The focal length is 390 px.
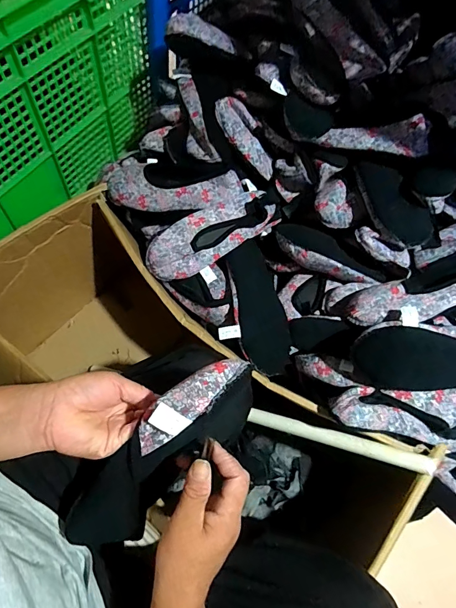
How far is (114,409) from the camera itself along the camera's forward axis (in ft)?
1.227

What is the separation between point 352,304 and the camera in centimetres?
63.7

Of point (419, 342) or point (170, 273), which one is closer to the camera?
point (419, 342)

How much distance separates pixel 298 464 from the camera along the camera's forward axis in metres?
0.748

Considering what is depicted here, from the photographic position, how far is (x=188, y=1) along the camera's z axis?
790mm

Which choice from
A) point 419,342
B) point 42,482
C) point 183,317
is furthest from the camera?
point 183,317

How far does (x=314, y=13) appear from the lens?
2.292 ft

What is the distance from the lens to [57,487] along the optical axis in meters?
0.392

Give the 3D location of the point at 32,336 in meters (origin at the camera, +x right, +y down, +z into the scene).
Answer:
(-0.437, 0.077, 0.818)

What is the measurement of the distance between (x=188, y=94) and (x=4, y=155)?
345mm

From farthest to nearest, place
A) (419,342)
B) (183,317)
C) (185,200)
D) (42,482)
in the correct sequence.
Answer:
1. (185,200)
2. (183,317)
3. (419,342)
4. (42,482)

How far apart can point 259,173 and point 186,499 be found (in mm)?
618

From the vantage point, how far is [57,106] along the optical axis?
2.300ft

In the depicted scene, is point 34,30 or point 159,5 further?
point 159,5

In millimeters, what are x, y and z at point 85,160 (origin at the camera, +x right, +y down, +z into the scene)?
(-313, -302, 840)

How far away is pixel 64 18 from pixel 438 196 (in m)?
0.650

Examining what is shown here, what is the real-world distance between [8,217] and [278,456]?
2.273 feet

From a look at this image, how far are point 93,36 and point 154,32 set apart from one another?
0.143 m

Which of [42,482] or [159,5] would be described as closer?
[42,482]

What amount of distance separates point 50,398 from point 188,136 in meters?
0.573

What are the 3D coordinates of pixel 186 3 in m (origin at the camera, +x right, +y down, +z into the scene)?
(-0.086, -0.571, 0.790)

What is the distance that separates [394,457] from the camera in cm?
55.7

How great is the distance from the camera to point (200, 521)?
306 mm
